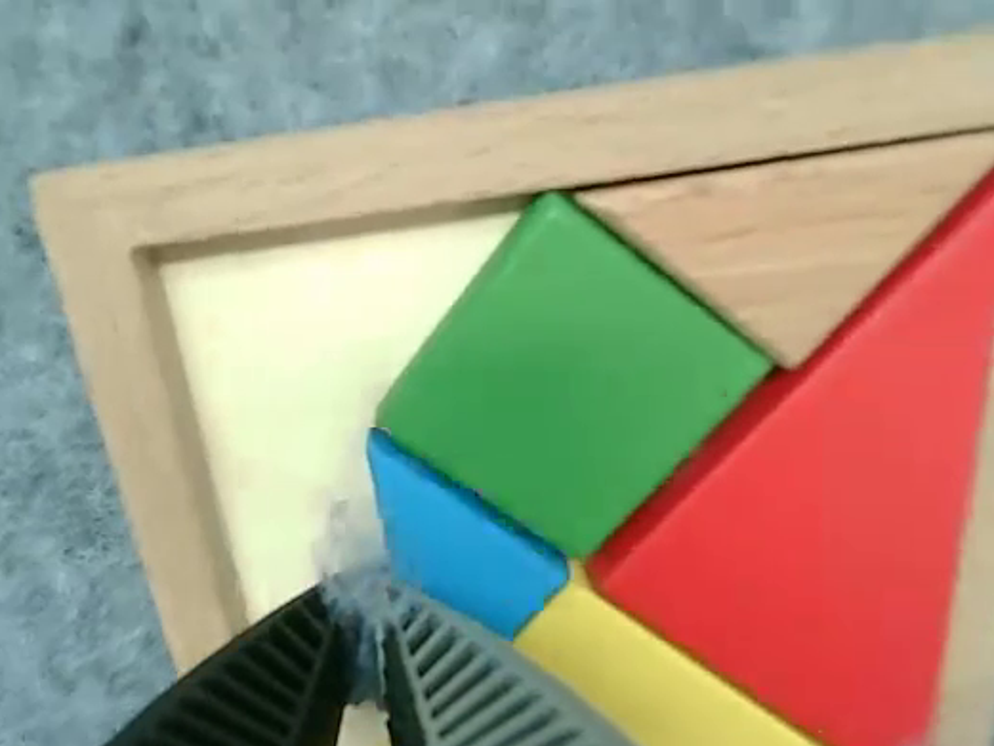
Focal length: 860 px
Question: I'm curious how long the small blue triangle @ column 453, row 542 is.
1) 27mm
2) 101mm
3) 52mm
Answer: 1

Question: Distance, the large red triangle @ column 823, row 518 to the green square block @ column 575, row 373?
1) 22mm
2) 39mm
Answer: 2

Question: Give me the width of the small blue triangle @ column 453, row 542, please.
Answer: 15mm

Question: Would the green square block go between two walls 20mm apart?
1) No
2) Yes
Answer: 1

